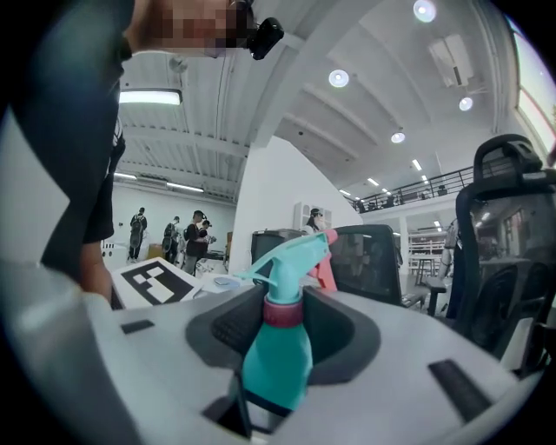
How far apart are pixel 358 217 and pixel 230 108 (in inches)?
170.83

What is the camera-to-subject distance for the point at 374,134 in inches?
151.01

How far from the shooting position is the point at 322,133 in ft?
14.165

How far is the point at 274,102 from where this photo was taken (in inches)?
44.06

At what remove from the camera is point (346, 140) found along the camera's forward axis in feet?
14.674

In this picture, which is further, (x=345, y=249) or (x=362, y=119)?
(x=362, y=119)

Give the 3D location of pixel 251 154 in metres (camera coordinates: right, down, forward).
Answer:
(-0.477, -1.002, 1.797)

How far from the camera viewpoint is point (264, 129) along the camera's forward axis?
153.7 cm

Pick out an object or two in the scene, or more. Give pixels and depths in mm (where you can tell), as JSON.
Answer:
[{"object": "dark red collar", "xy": [282, 312], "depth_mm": 90}, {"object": "pink trigger", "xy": [323, 273]}]

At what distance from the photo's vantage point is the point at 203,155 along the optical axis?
2.413 m

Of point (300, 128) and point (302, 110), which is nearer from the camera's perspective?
point (302, 110)

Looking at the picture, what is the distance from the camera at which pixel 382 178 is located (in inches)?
187.85

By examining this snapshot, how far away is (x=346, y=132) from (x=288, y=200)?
12.645 feet

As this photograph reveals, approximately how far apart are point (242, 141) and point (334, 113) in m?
3.464

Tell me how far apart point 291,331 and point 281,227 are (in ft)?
8.726

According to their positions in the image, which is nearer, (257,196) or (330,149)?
(257,196)

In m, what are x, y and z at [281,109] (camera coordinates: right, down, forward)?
(-0.020, -1.260, 1.218)

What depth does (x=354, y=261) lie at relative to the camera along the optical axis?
60.8cm
